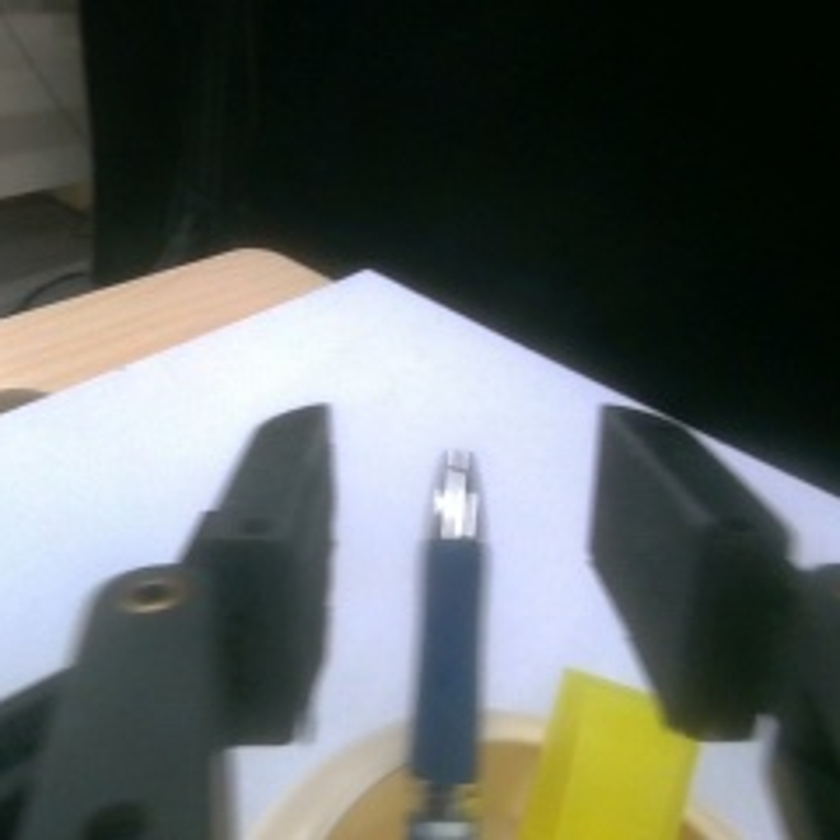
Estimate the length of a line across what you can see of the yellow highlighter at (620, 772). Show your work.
Real span ≈ 2.2 cm
Edge pixels: (543, 753), (686, 789)
Apparent span = sqrt((686 - 543)^2 + (789 - 753)^2) = 147 px
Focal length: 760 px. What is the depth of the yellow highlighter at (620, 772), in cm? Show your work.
Distance from the camera = focal length * real span / apparent span = 760 * 2.2 / 147 = 11.4 cm
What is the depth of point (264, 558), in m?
0.075
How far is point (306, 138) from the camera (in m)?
1.175
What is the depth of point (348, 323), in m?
0.452
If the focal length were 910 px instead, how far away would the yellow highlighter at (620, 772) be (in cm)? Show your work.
Distance from the camera = focal length * real span / apparent span = 910 * 2.2 / 147 = 13.6 cm
